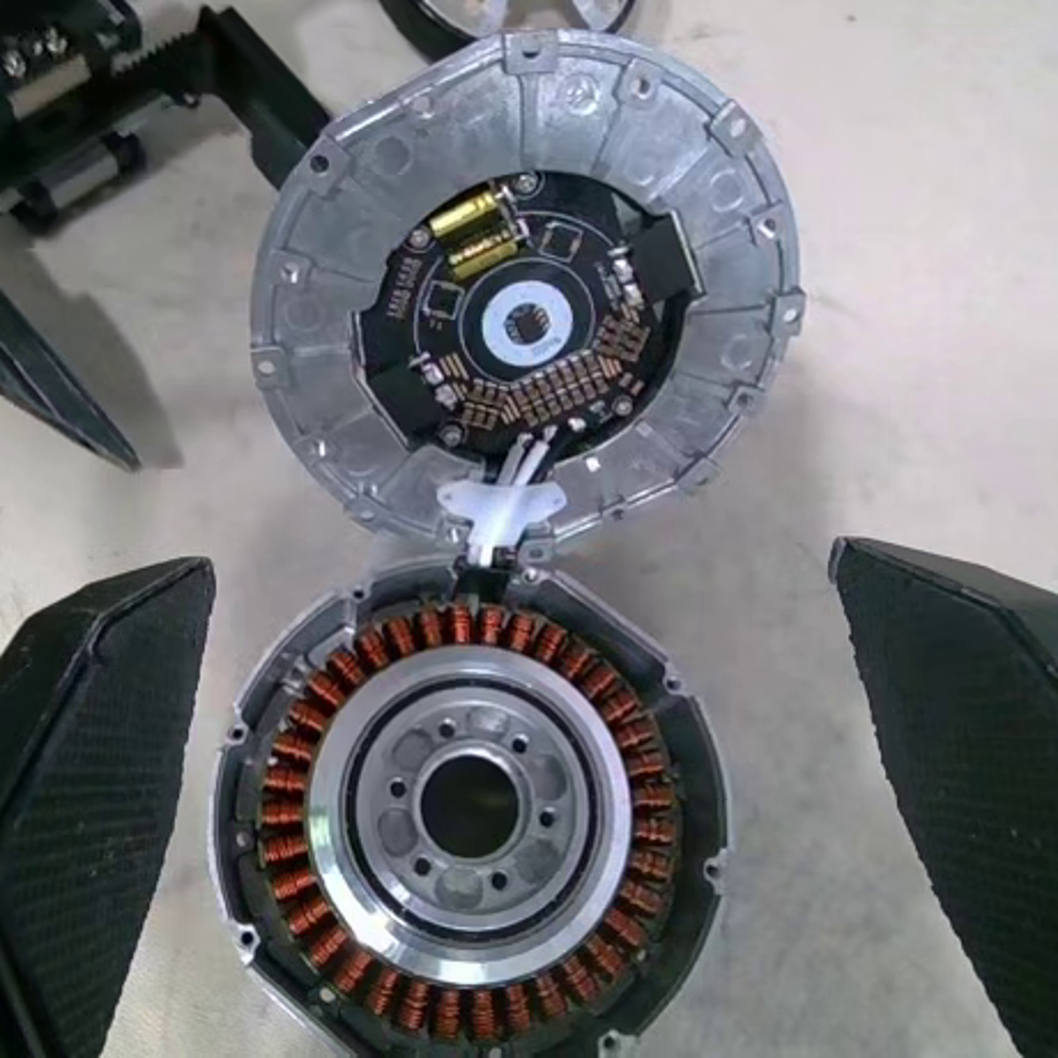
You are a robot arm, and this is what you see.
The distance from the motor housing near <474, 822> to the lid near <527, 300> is 8.8 centimetres.
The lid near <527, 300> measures 8.7 centimetres across.
